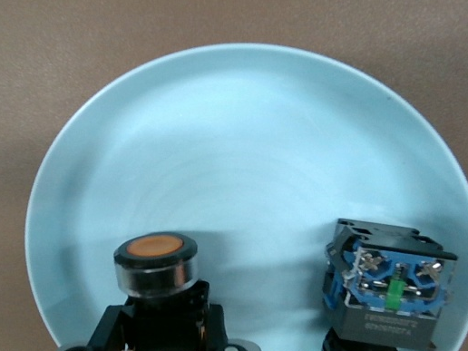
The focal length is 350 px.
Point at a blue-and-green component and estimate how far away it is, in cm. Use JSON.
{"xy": [386, 285], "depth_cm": 12.5}
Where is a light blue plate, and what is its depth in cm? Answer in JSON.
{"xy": [256, 151], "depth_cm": 14.4}
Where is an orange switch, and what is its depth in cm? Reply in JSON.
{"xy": [157, 259], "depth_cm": 13.8}
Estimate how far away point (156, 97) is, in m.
0.142
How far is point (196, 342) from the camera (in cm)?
14.0
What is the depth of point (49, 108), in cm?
16.0
